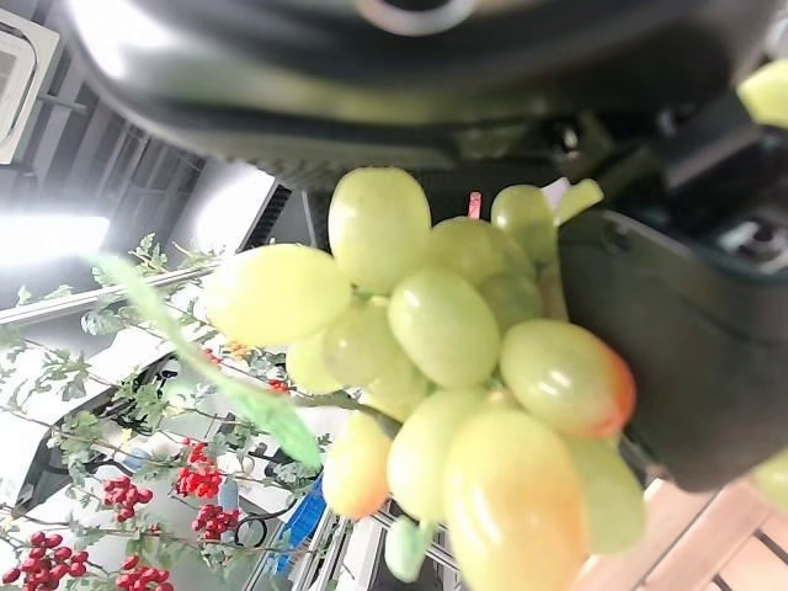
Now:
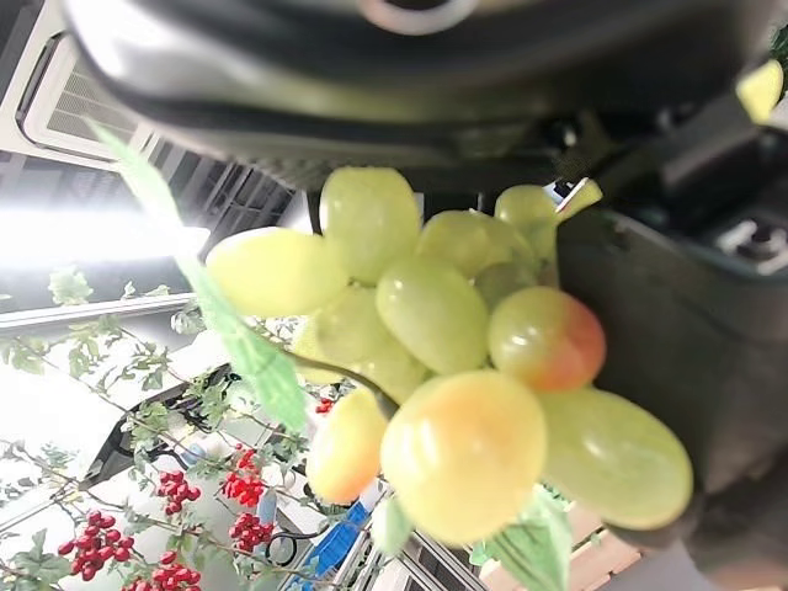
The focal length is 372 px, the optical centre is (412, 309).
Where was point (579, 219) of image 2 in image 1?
on the gripper
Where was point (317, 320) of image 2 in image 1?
moved
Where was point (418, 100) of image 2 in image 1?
on the gripper
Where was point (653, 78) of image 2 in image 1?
on the gripper
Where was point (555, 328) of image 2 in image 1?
moved
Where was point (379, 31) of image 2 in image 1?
on the gripper
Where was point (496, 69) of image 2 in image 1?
on the gripper
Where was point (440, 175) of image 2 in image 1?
on the gripper
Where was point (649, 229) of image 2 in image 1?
on the gripper
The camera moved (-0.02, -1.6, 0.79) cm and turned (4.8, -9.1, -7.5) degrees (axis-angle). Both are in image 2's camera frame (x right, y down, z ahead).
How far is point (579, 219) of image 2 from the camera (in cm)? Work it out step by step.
In image 1: it moves with the camera, so can't triangulate
Depth by eye ≈ 6.3 cm
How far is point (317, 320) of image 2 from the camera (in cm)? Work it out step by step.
In image 1: it moved, so can't triangulate
Depth by eye ≈ 8.0 cm
